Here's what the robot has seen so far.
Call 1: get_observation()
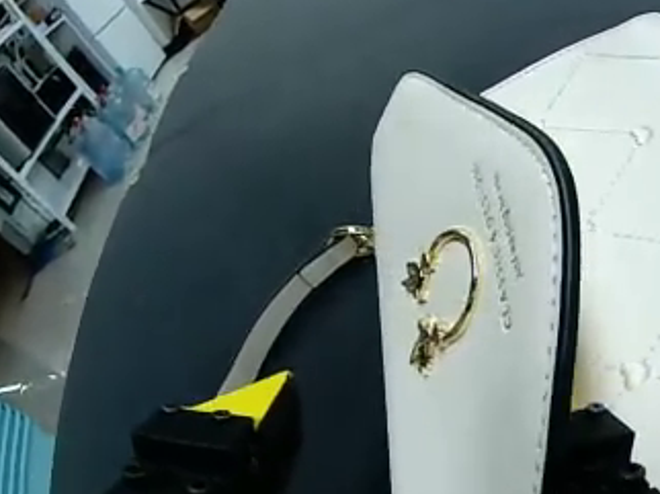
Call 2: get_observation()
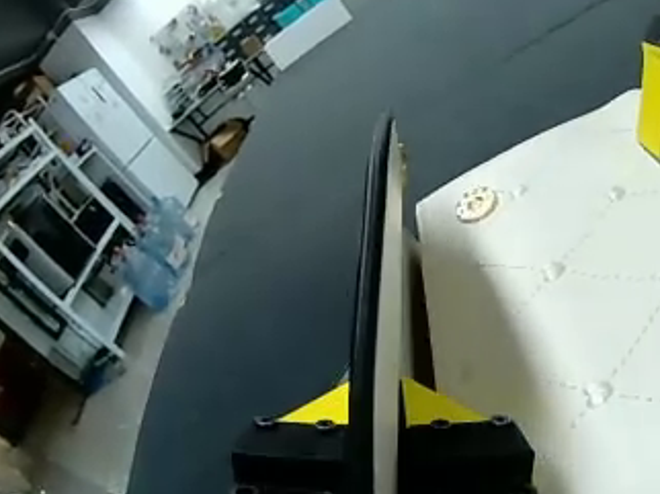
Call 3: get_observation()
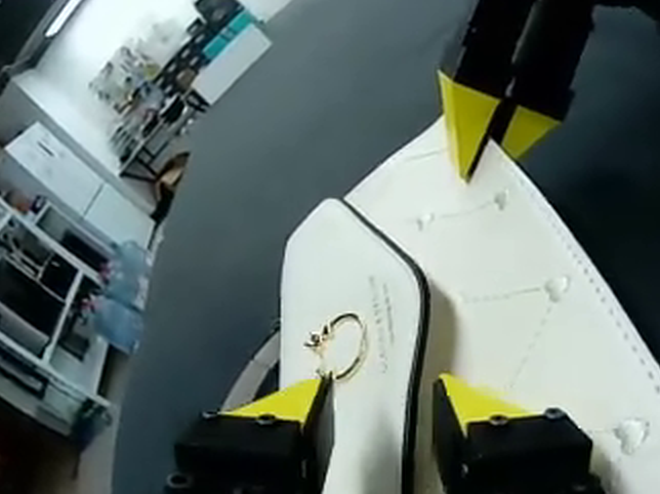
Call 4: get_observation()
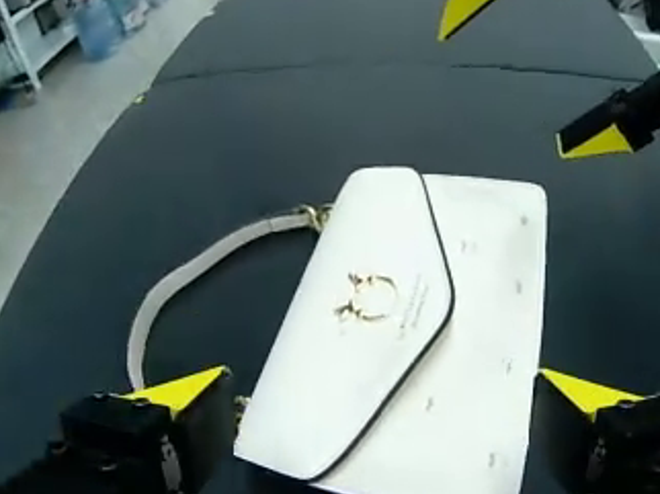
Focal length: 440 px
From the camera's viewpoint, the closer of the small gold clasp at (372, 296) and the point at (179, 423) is the point at (179, 423).
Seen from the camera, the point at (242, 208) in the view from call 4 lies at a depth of 35.5 cm.
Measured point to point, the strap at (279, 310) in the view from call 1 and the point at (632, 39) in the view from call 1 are 20.8 cm apart.
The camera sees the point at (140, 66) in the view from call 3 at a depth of 502.2 cm.
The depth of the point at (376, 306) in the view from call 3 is 14.8 cm.
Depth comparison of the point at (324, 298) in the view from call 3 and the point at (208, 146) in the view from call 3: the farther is the point at (208, 146) in the view from call 3.
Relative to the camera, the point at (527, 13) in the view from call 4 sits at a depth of 52.8 cm.
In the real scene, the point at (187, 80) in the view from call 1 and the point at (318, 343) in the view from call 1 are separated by 52.1 cm, point to point.
